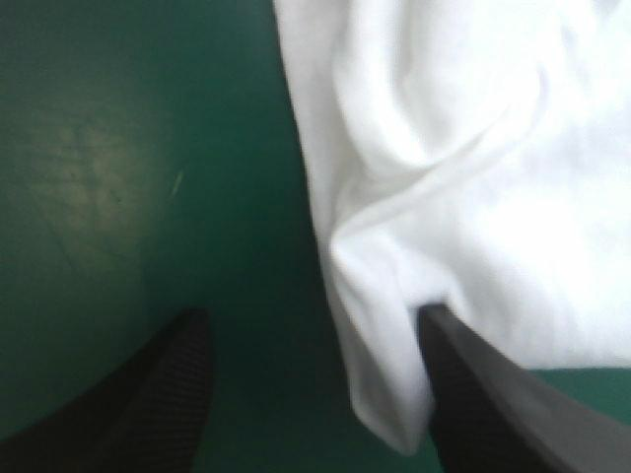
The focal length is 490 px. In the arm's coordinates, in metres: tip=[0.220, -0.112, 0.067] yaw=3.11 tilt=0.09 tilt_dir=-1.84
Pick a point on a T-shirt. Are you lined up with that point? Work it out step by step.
T-shirt: pixel (473, 147)
Going straight down, the gripper lands at: (317, 340)
Offset right in the picture ≈ 0.031 m
Offset up in the picture ≈ 0.048 m
Picture right, in the arm's axes = (cos(yaw), sin(yaw)) = (cos(3.11), sin(3.11)) = (-1.000, 0.032)
Picture up, in the arm's axes = (-sin(yaw), cos(yaw)) = (-0.032, -1.000)
Move = offset right * picture right + offset up * picture up = 0.031 * (-1.000, 0.032) + 0.048 * (-0.032, -1.000) = (-0.033, -0.047) m
Target = tip + move = (0.220, -0.112) + (-0.033, -0.047) = (0.187, -0.159) m
Distance to move = sqrt((-0.033)^2 + (-0.047)^2) = 0.057 m
Lined up (within 0.02 m)? 0.057 >= 0.02, so no
